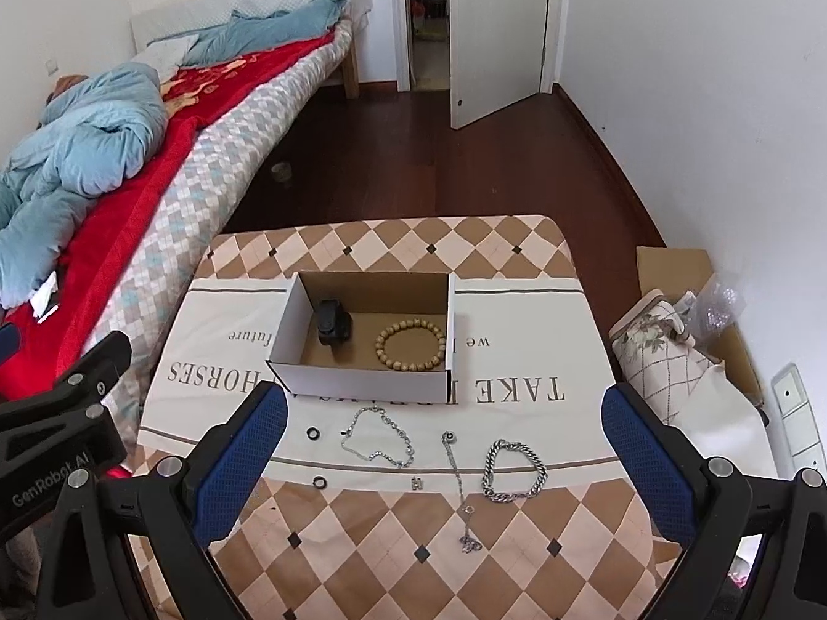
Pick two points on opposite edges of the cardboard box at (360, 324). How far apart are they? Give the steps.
Actual size ≈ 13.9 cm
Opposite edges: (359, 399), (362, 272)
Size in pixels = √((362 - 359)² + (399 - 272)²) = 127 px
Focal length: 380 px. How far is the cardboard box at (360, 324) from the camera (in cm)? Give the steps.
Depth = focal length · actual size / size in pixels = 380 · 13.9 / 127 = 41.6 cm
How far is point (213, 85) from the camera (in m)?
1.130
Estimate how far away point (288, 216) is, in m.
1.317
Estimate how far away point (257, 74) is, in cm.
108.1
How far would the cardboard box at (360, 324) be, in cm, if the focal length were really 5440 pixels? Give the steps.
Depth = focal length · actual size / size in pixels = 5440 · 13.9 / 127 = 595.4 cm
